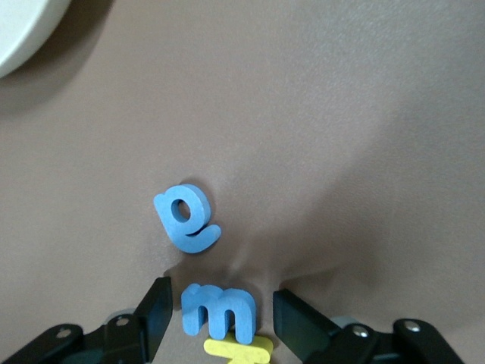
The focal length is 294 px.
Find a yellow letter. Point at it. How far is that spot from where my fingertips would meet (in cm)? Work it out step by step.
Where the fingertips would meet: at (224, 289), depth ≈ 16.4 cm
Yellow letter: at (239, 351), depth ≈ 14.0 cm
Forward = object depth − fingertip depth = 14.0 − 16.4 = -2.4 cm
Right of the fingertips ≈ 0.8 cm
Down from the fingertips ≈ 2.1 cm
Straight-line distance = √(forward² + right² + down²) = √((-2.4)² + 0.8² + 2.1²) = 3.3 cm
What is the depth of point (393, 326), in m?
0.103
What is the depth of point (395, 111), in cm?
11.5
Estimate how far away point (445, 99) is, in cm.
11.0
